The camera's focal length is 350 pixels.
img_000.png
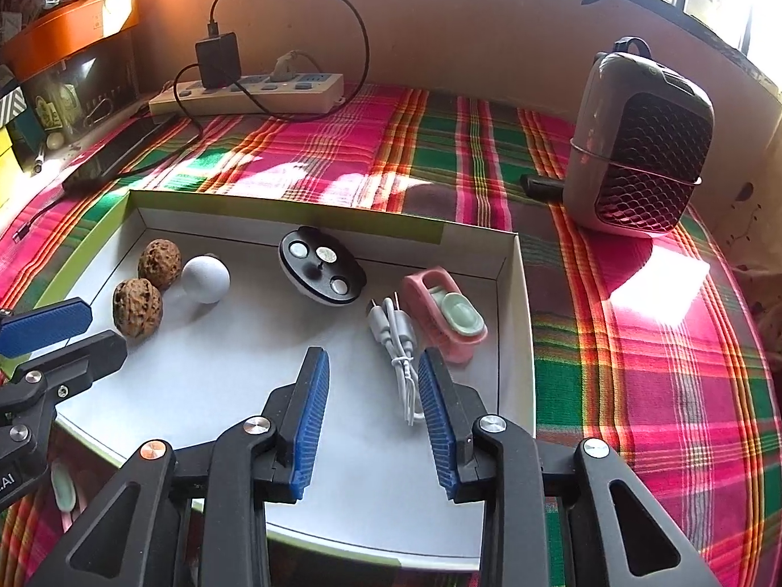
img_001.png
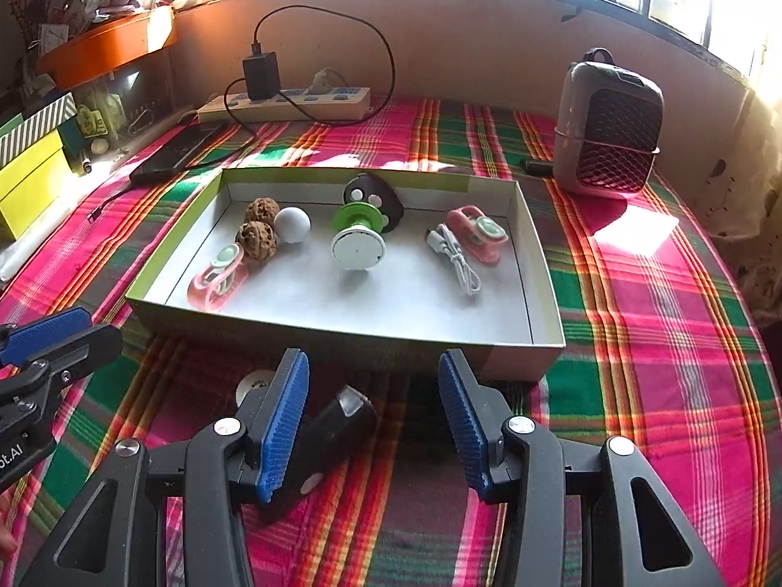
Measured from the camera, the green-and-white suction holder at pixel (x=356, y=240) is 21.2 cm away.
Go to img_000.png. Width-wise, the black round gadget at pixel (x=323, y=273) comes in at 4.6 cm.
